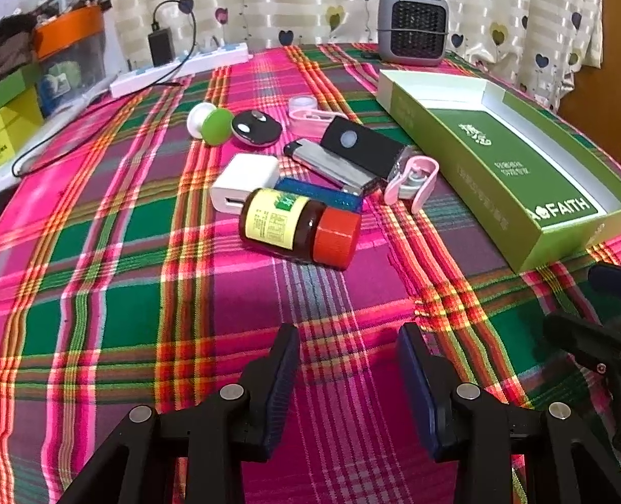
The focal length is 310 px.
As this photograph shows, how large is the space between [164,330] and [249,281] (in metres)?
0.051

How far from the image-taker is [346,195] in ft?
0.579

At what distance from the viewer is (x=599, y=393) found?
9.4cm

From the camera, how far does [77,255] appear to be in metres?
0.178

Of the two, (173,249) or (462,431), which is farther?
(173,249)

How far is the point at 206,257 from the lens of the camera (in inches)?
6.66

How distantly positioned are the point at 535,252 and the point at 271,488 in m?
0.168

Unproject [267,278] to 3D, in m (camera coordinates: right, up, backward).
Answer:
(-0.022, -0.013, -0.158)

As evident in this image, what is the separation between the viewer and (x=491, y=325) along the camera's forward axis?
5.13 inches

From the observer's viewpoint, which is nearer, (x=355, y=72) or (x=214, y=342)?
(x=214, y=342)

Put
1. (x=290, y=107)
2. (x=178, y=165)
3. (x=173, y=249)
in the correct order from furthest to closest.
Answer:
(x=290, y=107) > (x=178, y=165) > (x=173, y=249)

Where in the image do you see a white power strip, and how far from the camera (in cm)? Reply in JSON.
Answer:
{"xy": [188, 68], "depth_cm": 43.8}

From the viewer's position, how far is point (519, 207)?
5.40 inches

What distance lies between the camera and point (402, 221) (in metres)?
0.181

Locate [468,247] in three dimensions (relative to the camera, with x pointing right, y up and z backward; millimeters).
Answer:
(91, 3, -165)

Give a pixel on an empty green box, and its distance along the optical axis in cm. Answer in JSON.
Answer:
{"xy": [526, 231], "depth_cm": 13.6}

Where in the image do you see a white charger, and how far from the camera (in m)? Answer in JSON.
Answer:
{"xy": [244, 183], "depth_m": 0.180}

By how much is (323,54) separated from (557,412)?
574mm

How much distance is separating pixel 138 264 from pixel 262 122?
0.502ft

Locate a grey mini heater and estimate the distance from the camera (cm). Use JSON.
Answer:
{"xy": [414, 30], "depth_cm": 37.7}

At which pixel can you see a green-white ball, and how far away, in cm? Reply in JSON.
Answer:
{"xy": [210, 123], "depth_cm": 23.2}

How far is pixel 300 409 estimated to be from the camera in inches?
4.47

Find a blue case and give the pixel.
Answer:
[319,194]
